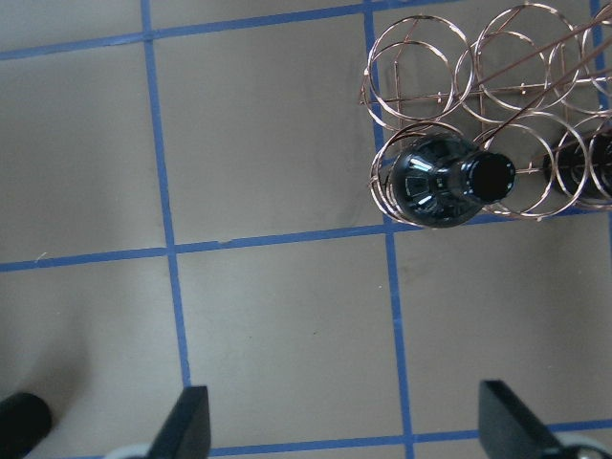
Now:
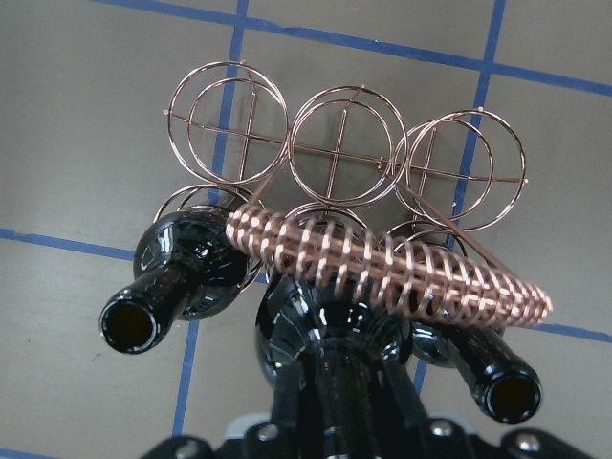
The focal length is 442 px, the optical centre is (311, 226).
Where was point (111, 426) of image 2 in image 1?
[342, 397]
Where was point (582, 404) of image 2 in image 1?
out of view
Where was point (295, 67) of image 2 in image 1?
[425, 30]
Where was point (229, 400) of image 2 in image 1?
[444, 343]
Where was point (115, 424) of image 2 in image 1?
[345, 395]
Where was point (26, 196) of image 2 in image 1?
[222, 209]
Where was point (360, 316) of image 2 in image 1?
out of view
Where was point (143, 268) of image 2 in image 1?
[410, 188]
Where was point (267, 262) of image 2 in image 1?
moved
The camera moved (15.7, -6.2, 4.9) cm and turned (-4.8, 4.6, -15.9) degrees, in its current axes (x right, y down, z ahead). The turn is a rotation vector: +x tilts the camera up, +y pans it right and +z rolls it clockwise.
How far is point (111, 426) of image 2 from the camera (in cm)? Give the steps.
Match in image 1: (342, 397)
Lens distortion: small
Corrected for the turn = (342, 397) rotated by (4.8, -4.6, 15.9) degrees = (265, 353)
Parallax in x = 265 - 111 = 154 px
Pixels from centre = 265 - 311 = -46 px
Depth = (focal length * move right - pixels from centre * move ahead) / parallax = (442 * 15.7 - (-46) * 4.9) / 154 = (6939.4 - (-225.4)) / 154 = 7164.8 / 154 = 46.5 cm
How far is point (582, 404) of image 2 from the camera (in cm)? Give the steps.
Match in image 1: out of view, so can't triangulate
Depth ≈ 45.8 cm
